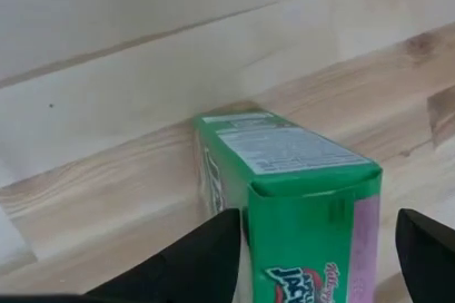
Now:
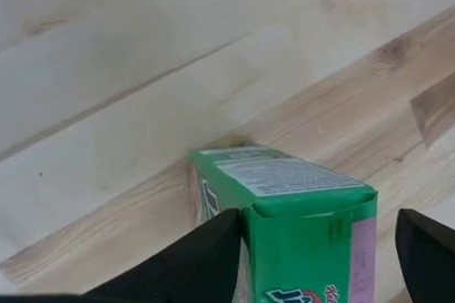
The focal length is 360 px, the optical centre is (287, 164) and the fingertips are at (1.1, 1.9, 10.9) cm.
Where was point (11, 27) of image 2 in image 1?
out of view
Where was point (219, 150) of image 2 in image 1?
[225, 117]
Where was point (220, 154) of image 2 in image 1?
[224, 122]
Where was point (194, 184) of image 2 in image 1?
[197, 147]
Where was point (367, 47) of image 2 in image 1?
[398, 36]
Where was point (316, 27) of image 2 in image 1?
[351, 6]
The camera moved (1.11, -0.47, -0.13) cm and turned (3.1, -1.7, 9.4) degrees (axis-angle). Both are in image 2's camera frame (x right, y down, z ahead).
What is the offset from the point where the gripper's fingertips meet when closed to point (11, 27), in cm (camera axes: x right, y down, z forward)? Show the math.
Same point in image 1: out of view, so can't triangulate
Estimated depth ~ 16.5 cm
Right of the camera ~ -12.8 cm
Down from the camera ~ -6.4 cm
From the fingertips = (right, down, depth) - fingertips = (-12.8, -6.4, 16.5) - (1.1, 1.9, 10.9) = (-13.9, -8.3, 5.6) cm
Between the fingers? no
